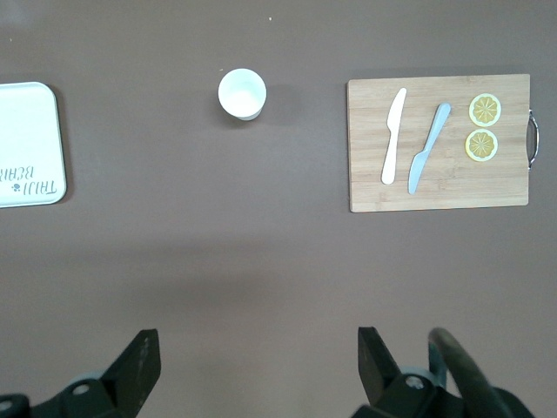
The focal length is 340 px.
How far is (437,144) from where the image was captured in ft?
2.00

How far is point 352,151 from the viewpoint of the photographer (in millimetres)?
612

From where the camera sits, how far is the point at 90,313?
2.100 ft

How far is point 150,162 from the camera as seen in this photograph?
2.045 feet

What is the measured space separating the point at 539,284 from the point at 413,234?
0.26 metres

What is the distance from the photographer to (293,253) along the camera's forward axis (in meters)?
0.63

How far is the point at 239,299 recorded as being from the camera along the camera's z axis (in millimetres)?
639

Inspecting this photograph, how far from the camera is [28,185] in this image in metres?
0.62

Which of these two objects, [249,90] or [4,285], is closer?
[249,90]

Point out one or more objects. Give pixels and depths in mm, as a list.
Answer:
- wooden cutting board [438,142]: 609 mm

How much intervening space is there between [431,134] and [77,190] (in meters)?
0.66

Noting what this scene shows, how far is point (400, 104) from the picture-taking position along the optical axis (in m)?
0.60

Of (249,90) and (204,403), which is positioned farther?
(204,403)

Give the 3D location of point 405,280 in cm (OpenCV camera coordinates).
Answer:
(23.7, 13.4, 63.8)

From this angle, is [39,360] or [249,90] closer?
[249,90]

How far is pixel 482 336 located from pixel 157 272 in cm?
63.8

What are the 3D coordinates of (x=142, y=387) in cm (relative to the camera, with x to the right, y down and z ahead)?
(-5.4, 6.9, 12.9)

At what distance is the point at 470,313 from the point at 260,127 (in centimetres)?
53.4
